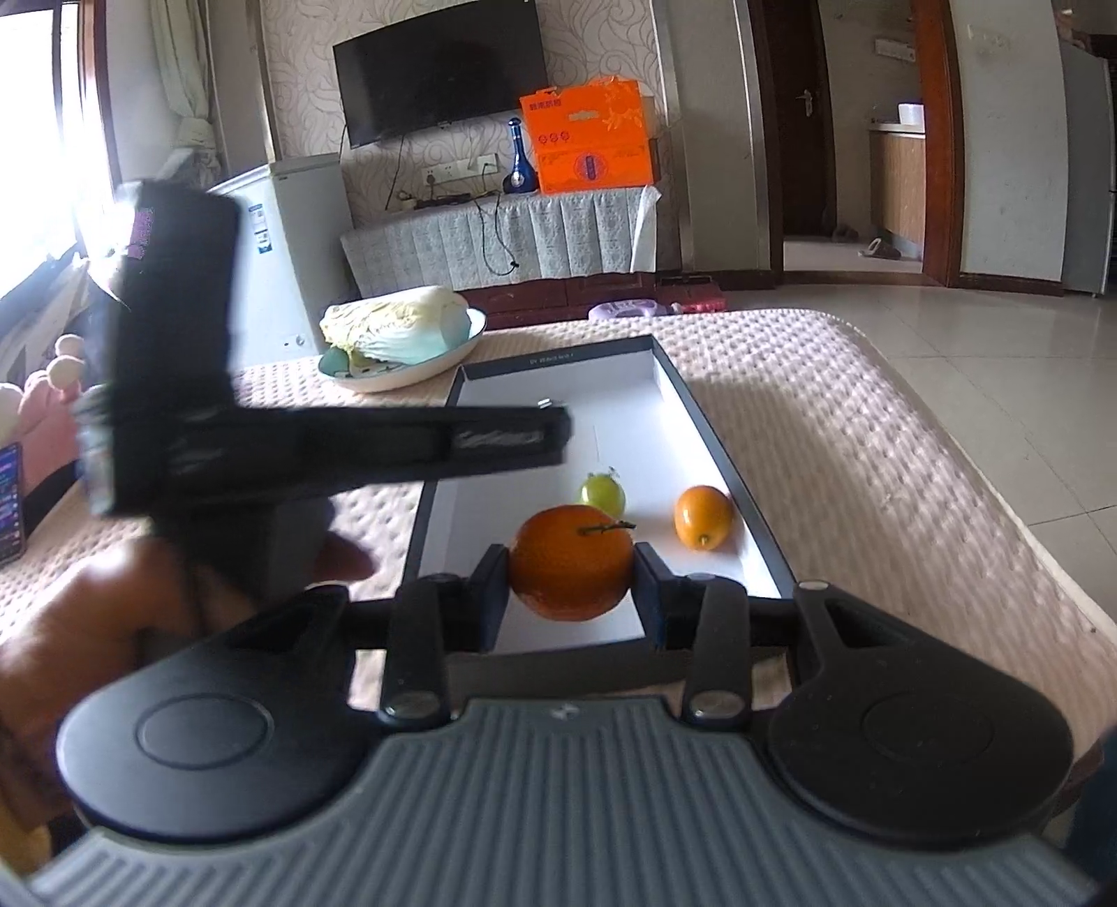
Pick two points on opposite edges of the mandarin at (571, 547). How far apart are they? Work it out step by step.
Physical size ≈ 3.1 cm
Opposite edges: (571, 504), (571, 621)
Size in pixels = 621 − 504 = 117 px
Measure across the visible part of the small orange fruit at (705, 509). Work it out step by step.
Physical size ≈ 3.6 cm
Opposite edges: (705, 485), (705, 552)
Size in pixels = 552 − 485 = 67 px
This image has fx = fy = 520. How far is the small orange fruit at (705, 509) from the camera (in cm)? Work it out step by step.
Distance = focal length × physical size / size in pixels = 520 × 3.6 / 67 = 27.9 cm
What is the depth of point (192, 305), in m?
0.093
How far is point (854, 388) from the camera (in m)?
0.395
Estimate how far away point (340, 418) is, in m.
0.115
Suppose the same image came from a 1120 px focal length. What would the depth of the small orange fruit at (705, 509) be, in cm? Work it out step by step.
Distance = focal length × physical size / size in pixels = 1120 × 3.6 / 67 = 60.2 cm
